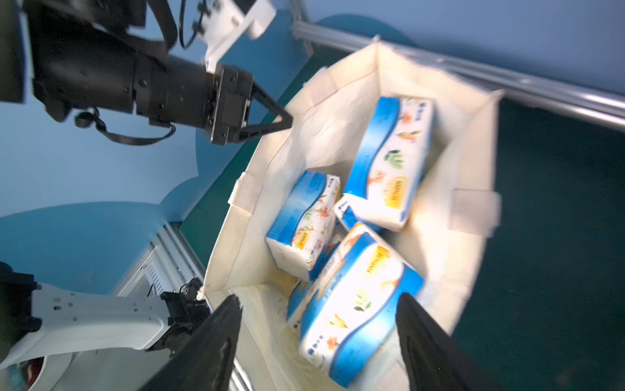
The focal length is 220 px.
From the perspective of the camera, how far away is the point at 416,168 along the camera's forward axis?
0.246 metres

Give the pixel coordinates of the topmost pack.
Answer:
(355,305)

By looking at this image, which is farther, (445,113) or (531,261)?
(531,261)

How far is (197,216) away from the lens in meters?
0.661

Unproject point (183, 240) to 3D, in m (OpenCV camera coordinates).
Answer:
(-0.373, 0.135, 0.642)

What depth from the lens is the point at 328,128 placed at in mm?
324

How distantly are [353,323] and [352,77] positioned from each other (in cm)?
27.6

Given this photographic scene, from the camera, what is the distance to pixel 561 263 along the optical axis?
350mm

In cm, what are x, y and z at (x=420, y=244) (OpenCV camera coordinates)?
(11.8, 5.3, 23.6)

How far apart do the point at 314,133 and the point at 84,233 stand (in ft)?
2.100

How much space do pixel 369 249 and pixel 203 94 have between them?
8.78 inches

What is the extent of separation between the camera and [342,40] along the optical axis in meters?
0.591

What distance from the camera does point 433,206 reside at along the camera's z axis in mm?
234

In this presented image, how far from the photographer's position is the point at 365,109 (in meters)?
0.330

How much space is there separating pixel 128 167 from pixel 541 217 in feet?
2.869

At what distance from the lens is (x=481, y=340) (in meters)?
0.352

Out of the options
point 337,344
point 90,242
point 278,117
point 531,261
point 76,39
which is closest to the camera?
point 76,39

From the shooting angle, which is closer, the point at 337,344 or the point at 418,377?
the point at 418,377
